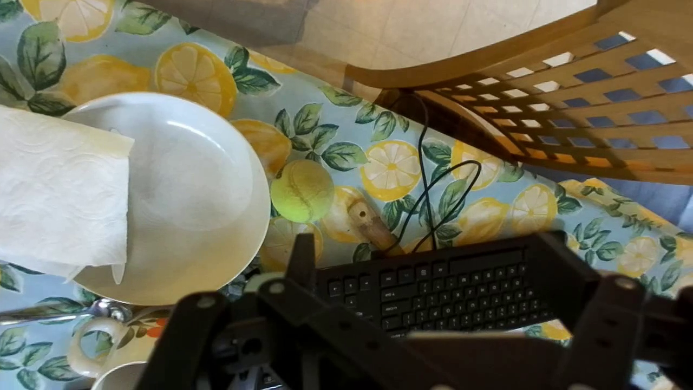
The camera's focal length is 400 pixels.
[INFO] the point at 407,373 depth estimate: 7.3 cm
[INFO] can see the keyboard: yes
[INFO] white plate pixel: 190,206
